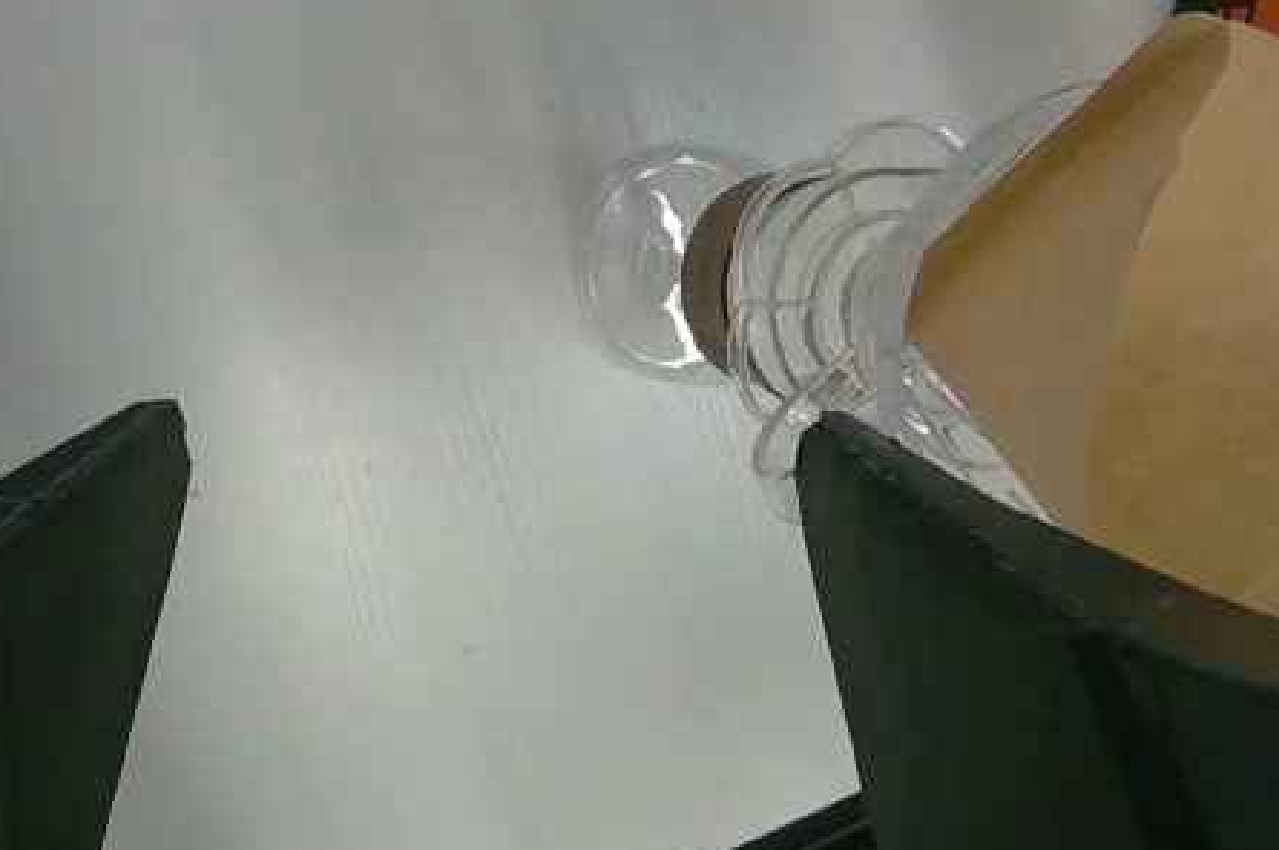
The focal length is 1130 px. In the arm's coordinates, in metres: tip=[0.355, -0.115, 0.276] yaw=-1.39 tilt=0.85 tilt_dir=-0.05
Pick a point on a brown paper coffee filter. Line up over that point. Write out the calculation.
Brown paper coffee filter: pixel (1148, 311)
Going straight down, the gripper lands at: (313, 321)
Offset right in the picture ≈ 0.116 m
Offset up in the picture ≈ 0.014 m
Picture right, in the arm's axes = (cos(yaw), sin(yaw)) = (cos(-1.39), sin(-1.39)) = (0.180, -0.984)
Picture up, in the arm's axes = (-sin(yaw), cos(yaw)) = (0.984, 0.180)
Move = offset right × picture right + offset up × picture up = 0.116 × (0.180, -0.984) + 0.014 × (0.984, 0.180) = (0.035, -0.112) m
Goal = tip + move = (0.355, -0.115) + (0.035, -0.112) = (0.390, -0.227) m
Length of the move = √(0.035² + (-0.112)²) = 0.117 m
Lined up before moving (within 0.02 m)? 0.117 ≥ 0.02, so no
